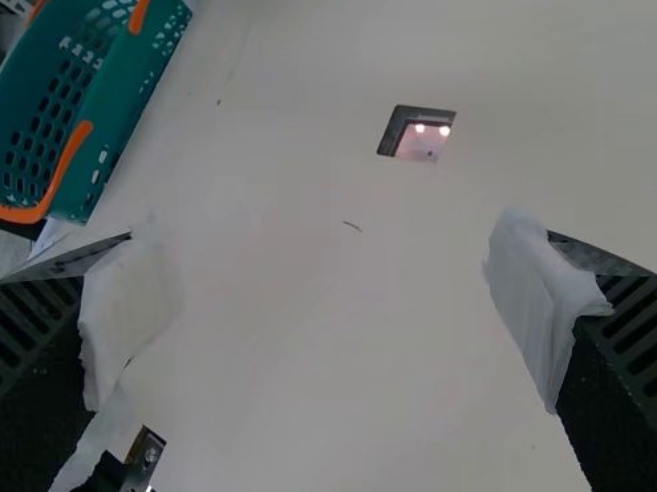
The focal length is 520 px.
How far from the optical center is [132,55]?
65.2 cm

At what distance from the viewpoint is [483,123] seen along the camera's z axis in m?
0.414

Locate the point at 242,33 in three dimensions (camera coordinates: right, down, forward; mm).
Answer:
(-100, -249, 617)

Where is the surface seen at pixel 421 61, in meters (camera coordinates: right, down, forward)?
(0.084, -0.167, 0.468)

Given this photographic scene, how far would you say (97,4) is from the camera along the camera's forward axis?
0.794 meters

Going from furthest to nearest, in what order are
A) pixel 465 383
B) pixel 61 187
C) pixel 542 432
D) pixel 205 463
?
pixel 61 187
pixel 205 463
pixel 465 383
pixel 542 432

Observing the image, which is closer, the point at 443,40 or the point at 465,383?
the point at 465,383

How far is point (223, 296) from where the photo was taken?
502 mm

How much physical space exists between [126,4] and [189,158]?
1.110ft

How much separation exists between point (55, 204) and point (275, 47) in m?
0.323

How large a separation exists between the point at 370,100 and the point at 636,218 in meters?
0.252

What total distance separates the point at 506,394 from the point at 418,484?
8.7 centimetres

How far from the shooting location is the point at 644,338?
6.7cm

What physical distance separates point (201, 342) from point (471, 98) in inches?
12.91

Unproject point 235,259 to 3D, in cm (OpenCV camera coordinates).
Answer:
(-8.9, 1.3, 50.9)

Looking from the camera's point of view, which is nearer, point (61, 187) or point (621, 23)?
point (621, 23)

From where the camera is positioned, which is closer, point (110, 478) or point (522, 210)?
point (522, 210)

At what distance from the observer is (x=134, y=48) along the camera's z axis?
0.652m

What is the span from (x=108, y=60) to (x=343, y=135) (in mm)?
329

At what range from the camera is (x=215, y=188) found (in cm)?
55.6

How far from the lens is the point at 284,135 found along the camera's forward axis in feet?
1.729

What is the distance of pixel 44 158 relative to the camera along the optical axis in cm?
80.6

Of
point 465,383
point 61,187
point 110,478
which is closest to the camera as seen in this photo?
point 465,383
